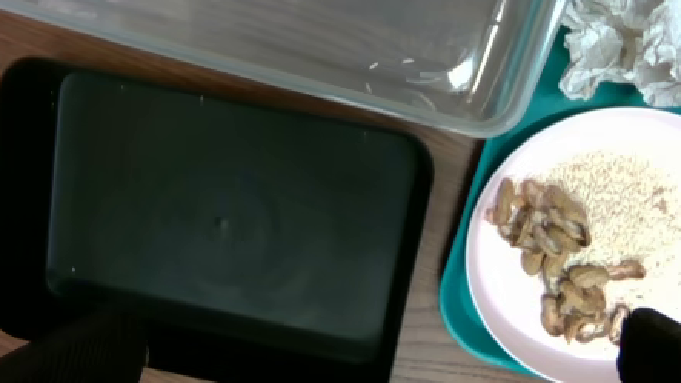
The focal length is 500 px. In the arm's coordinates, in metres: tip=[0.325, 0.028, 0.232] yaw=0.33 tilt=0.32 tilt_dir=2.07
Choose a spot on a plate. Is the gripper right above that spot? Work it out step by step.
Plate: at (651, 134)
Where the gripper would land: (403, 153)
Offset right in the image ~ 0.152 m
Offset up in the image ~ 0.017 m
Image right, in the arm's axes = (cos(yaw), sin(yaw)) = (cos(0.33), sin(0.33)) = (0.946, 0.324)
Image up, in the arm's axes = (-sin(yaw), cos(yaw)) = (-0.324, 0.946)
Move = offset right * image right + offset up * image up = 0.152 * (0.946, 0.324) + 0.017 * (-0.324, 0.946) = (0.138, 0.065) m
Goal = tip + move = (0.325, 0.028) + (0.138, 0.065) = (0.463, 0.093) m
Distance to move = sqrt(0.138**2 + 0.065**2) = 0.153 m
Lined up (within 0.02 m)? 0.153 >= 0.02, so no
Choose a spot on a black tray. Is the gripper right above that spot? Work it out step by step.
Black tray: at (214, 216)
Where the gripper would land: (403, 153)
Offset right in the image ~ -0.130 m
Offset up in the image ~ -0.046 m
Image right, in the arm's axes = (cos(yaw), sin(yaw)) = (cos(0.33), sin(0.33)) = (0.946, 0.324)
Image up, in the arm's axes = (-sin(yaw), cos(yaw)) = (-0.324, 0.946)
Move = offset right * image right + offset up * image up = -0.130 * (0.946, 0.324) + (-0.046) * (-0.324, 0.946) = (-0.108, -0.086) m
Goal = tip + move = (0.325, 0.028) + (-0.108, -0.086) = (0.217, -0.058) m
Distance to move = sqrt((-0.108)**2 + (-0.086)**2) = 0.138 m
Lined up (within 0.02 m)? 0.138 >= 0.02, so no
